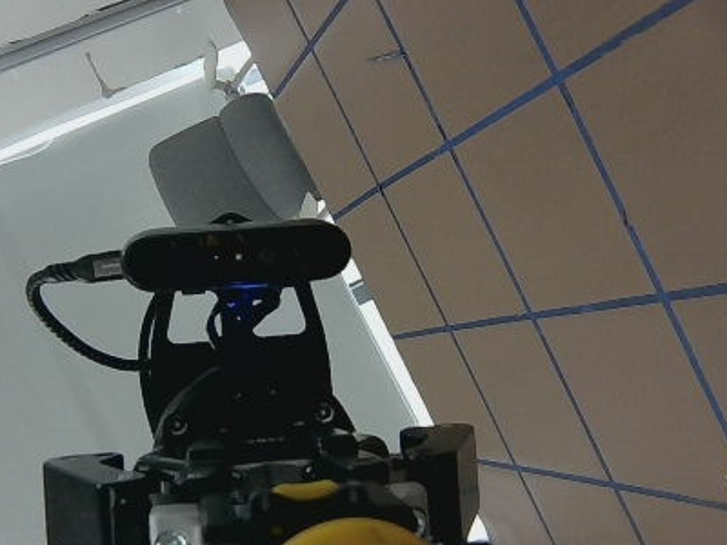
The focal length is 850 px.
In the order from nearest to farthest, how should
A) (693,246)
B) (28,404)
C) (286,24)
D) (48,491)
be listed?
(48,491) → (693,246) → (286,24) → (28,404)

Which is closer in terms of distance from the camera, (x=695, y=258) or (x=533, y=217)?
(x=695, y=258)

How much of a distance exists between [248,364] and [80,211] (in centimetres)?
239.7

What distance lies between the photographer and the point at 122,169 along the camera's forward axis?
2.585 metres

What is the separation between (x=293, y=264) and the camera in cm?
31.6

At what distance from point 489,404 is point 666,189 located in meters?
0.583

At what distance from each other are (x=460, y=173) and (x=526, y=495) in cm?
54.6

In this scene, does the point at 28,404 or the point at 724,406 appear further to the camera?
the point at 28,404

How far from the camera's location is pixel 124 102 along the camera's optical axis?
260.4cm

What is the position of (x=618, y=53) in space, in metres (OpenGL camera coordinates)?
(0.222, 0.191, -0.768)

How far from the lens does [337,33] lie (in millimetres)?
1197

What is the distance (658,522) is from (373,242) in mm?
609

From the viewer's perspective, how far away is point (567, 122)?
2.836ft

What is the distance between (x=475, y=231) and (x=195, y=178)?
1.412m

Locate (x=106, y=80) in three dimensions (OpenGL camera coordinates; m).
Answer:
(-0.795, 0.595, -2.572)

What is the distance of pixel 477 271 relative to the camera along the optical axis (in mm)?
1151

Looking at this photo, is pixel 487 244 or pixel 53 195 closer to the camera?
pixel 487 244

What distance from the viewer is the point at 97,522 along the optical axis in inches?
8.15

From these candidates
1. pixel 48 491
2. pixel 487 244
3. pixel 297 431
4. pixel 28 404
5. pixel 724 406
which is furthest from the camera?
pixel 28 404

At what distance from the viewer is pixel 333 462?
226mm

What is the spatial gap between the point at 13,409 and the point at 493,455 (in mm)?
1626

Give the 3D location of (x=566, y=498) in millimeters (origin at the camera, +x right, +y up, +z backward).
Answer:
(285, -321, -1221)

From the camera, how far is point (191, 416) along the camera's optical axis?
281mm
